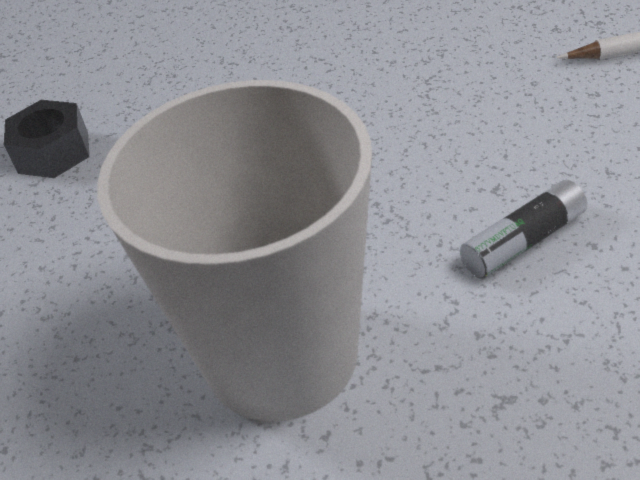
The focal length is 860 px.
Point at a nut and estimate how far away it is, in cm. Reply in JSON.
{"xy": [50, 148], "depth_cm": 36.6}
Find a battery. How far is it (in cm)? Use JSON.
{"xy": [523, 228], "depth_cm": 30.4}
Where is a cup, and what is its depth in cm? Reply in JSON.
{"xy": [245, 198], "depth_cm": 28.0}
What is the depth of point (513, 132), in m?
0.361
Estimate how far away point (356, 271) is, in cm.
24.2
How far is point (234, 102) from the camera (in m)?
0.259
